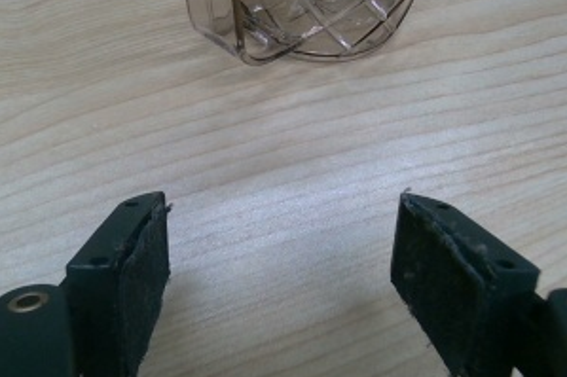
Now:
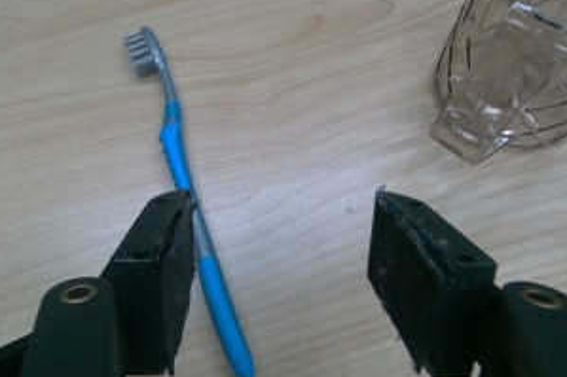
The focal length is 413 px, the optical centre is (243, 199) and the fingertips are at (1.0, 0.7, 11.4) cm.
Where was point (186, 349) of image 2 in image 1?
out of view
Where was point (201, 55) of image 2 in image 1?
out of view
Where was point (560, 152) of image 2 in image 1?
[369, 65]
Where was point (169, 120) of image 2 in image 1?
out of view
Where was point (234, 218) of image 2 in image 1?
out of view
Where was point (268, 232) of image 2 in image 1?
out of view
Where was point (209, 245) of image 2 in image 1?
out of view
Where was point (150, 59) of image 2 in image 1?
out of view
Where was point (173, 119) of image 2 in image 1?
out of view
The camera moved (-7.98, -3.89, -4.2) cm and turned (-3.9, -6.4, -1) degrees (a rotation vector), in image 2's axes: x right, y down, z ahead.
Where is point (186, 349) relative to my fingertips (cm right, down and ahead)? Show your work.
Match in image 1: out of view, so can't triangulate
Depth ≈ 16.0 cm
Right of the camera = (x − centre x) × depth ÷ focal length = (186 − 243) × 16.0 ÷ 413 = -2.2 cm
Down from the camera = (y − centre y) × depth ÷ focal length = (349 − 199) × 16.0 ÷ 413 = 5.8 cm
From the fingertips = (right, down, depth) − fingertips = (-2.2, 5.8, 16.0) − (1.0, 0.7, 11.4) = (-3.2, 5.1, 4.6) cm
Is that point where the fingertips would close? no
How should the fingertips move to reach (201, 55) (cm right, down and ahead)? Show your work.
Match in image 1: out of view, so can't triangulate
Depth ≈ 22.3 cm
Right of the camera = (x − centre x) × depth ÷ focal length = (201 − 243) × 22.3 ÷ 413 = -2.3 cm
Down from the camera = (y − centre y) × depth ÷ focal length = (55 − 199) × 22.3 ÷ 413 = -7.8 cm
From the fingertips = (right, down, depth) − fingertips = (-2.3, -7.8, 22.3) − (1.0, 0.7, 11.4) = (-3.3, -8.5, 10.9) cm
Is that point where the fingertips would close? no
